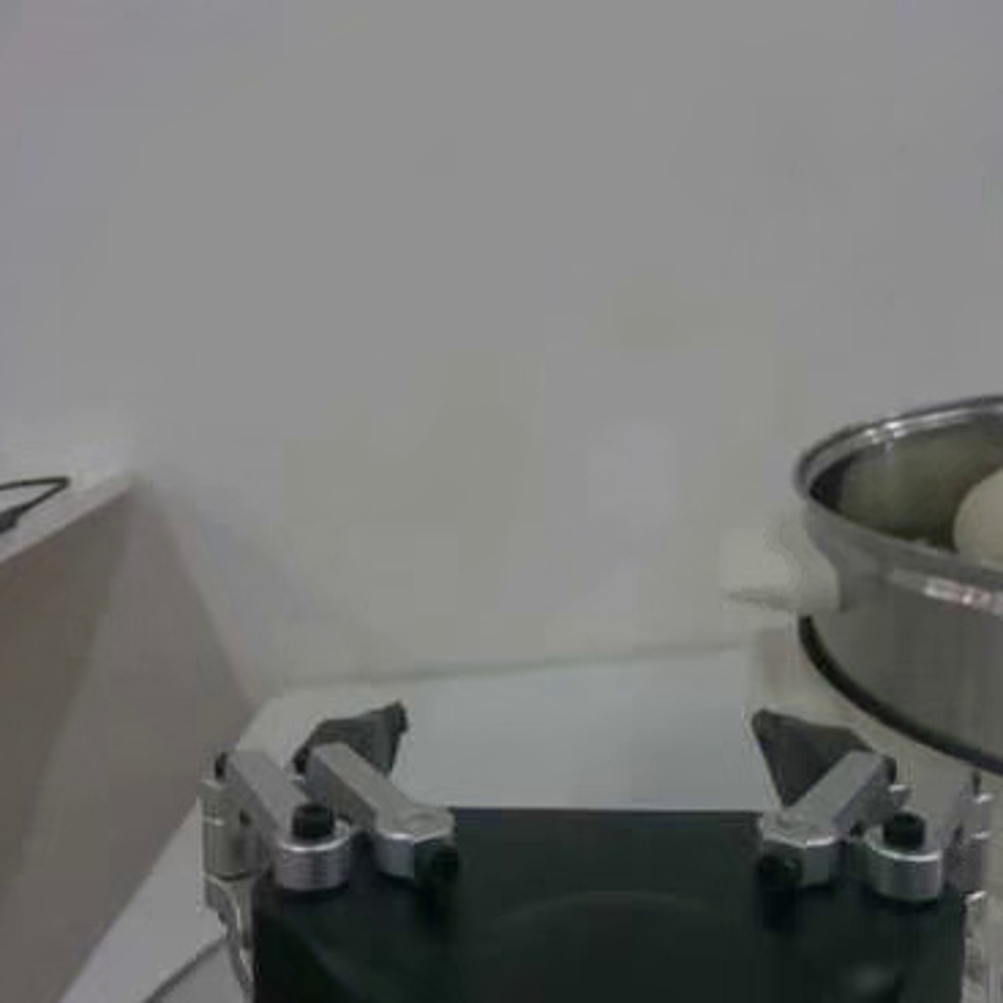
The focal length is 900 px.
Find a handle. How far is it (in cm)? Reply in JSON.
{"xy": [778, 573], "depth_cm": 36.2}
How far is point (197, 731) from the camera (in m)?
0.74
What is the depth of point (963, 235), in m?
0.62
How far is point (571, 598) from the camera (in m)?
0.70
